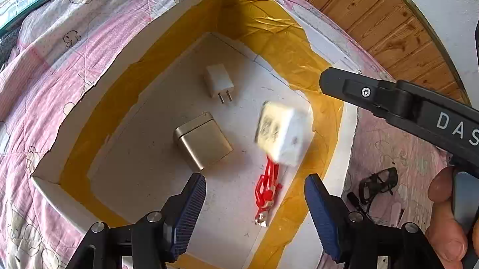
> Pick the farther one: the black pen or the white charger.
black pen
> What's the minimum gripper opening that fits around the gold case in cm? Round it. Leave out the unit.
5
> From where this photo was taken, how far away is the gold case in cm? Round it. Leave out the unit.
21
